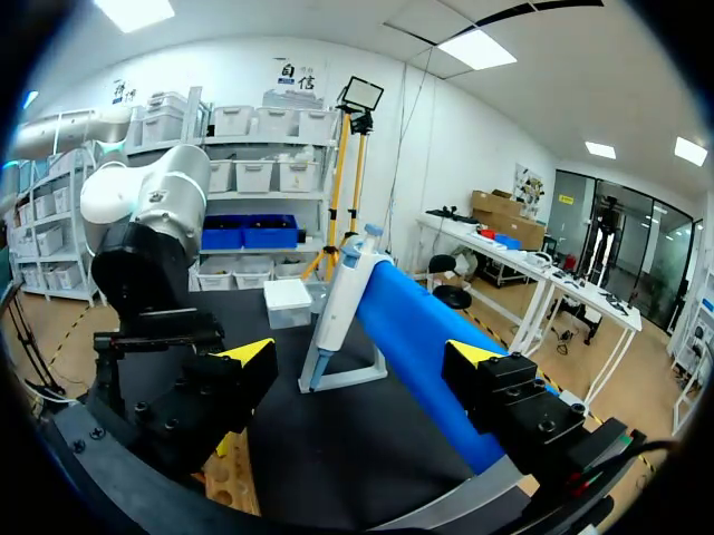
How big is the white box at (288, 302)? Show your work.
Real span ≈ 10.6 cm
Edges: (266, 306), (312, 299)
Span in pixels = √((312 − 266)² + (306 − 299)²) = 47 px
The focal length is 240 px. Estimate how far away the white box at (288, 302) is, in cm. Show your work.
Depth = focal length × real span ÷ span in pixels = 240 × 10.6 ÷ 47 = 54.1 cm
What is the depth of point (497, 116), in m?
2.736
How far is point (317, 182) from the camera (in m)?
2.115
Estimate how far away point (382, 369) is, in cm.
40.5
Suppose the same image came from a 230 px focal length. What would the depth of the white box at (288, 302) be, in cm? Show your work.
Depth = focal length × real span ÷ span in pixels = 230 × 10.6 ÷ 47 = 51.9 cm
